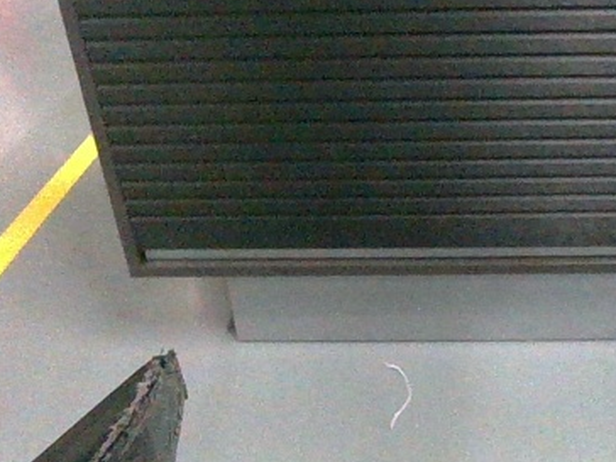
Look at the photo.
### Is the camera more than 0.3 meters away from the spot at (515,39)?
Yep

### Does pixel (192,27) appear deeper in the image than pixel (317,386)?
Nope

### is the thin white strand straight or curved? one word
Curved

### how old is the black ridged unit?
Can't tell its age from the photo.

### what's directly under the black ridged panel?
a plain grey base

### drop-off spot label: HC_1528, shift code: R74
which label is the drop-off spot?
HC_1528

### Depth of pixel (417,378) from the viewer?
0.910 meters

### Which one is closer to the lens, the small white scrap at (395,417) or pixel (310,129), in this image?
Pixel (310,129)

